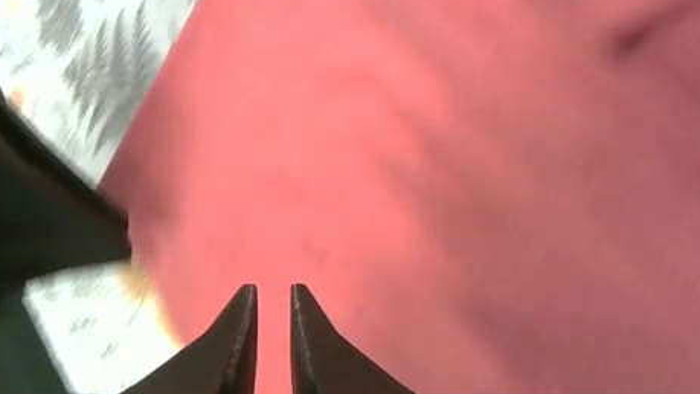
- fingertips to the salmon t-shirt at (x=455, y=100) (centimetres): 10
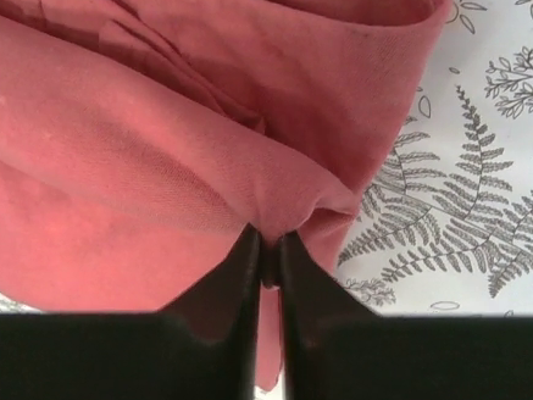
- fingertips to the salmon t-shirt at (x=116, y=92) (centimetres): 7
